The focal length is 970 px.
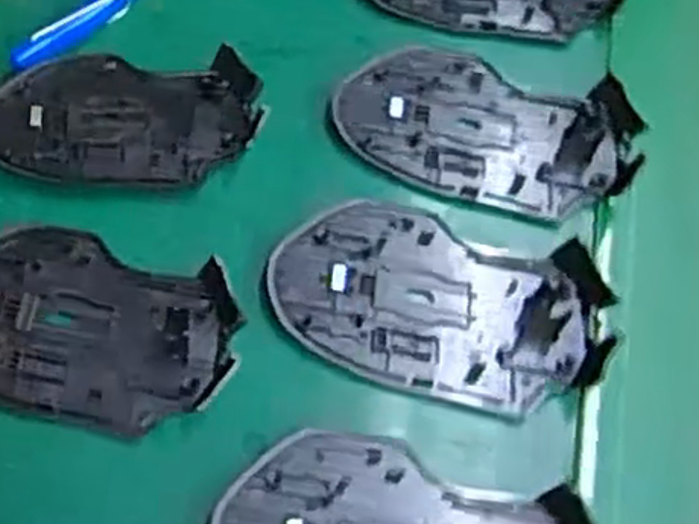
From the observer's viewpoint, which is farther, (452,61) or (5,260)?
(452,61)

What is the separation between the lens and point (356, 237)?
0.385m

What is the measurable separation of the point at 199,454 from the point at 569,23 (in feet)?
0.853

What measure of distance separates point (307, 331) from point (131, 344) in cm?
6.4

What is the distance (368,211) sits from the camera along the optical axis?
392mm

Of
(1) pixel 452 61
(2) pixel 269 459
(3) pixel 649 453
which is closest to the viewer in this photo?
(2) pixel 269 459

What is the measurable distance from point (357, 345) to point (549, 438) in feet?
0.224

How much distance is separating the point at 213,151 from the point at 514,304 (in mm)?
127

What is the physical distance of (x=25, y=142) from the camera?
15.04 inches

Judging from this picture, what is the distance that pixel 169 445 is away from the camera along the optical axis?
0.330 m

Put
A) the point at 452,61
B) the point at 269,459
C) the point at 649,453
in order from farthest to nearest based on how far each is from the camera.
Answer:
the point at 452,61
the point at 649,453
the point at 269,459

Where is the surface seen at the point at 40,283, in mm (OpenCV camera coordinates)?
(-117, 9, 352)

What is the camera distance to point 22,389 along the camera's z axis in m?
0.330

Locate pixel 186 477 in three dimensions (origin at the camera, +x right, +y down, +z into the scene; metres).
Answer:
(-0.056, 0.072, 0.326)

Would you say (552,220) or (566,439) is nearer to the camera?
(566,439)

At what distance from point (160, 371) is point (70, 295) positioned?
4.7cm

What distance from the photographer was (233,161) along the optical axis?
38.9 cm

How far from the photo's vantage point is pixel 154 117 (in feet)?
1.299

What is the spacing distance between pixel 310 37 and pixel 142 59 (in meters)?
0.077

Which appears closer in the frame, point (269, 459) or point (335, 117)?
point (269, 459)

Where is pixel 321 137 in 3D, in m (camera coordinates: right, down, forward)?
(-0.014, -0.052, 0.409)

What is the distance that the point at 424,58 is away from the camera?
1.441ft

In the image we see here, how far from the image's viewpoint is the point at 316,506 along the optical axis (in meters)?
0.327
